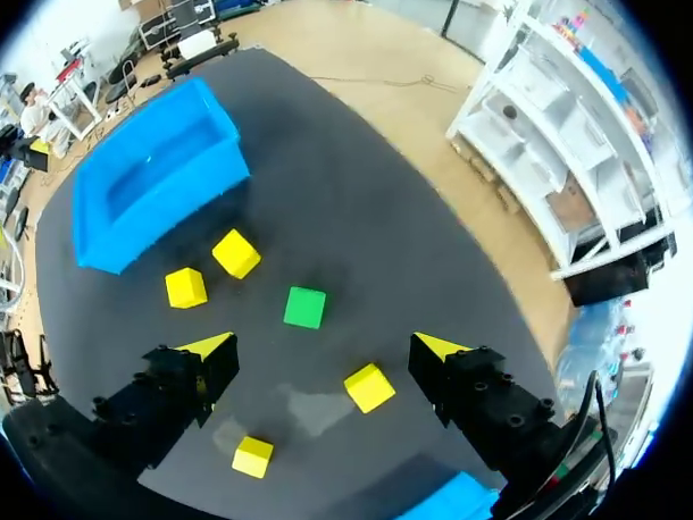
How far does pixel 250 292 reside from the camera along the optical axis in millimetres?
214

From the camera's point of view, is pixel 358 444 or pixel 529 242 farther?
pixel 529 242

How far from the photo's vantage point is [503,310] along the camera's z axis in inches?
8.98

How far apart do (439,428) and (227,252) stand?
0.273 meters

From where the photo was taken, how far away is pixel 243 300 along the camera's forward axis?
8.33 inches

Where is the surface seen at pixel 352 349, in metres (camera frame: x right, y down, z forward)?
(0.006, 0.081, 0.209)

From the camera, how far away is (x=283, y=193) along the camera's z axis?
24.2 cm

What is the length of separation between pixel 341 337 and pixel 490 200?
1254 mm

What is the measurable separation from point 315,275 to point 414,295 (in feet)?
0.318

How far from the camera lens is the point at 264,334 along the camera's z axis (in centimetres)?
20.5

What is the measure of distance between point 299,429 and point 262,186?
0.833ft

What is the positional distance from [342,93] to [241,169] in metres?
1.347

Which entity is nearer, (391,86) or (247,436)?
(247,436)

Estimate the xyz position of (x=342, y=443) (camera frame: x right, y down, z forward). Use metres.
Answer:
(-0.001, 0.179, 0.183)

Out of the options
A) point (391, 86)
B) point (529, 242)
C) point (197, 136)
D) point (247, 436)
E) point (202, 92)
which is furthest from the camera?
point (391, 86)

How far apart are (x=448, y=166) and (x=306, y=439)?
130.1cm

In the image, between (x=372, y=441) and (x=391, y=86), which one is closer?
(x=372, y=441)

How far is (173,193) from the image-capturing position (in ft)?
0.589

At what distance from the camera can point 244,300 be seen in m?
0.212

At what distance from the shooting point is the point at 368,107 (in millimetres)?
1193

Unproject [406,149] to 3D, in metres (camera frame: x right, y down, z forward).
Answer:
(0.317, -0.575, 1.135)

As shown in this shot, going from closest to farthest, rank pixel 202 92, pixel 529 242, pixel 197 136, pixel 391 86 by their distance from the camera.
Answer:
pixel 202 92 < pixel 197 136 < pixel 529 242 < pixel 391 86

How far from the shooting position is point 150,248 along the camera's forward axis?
21.2 cm
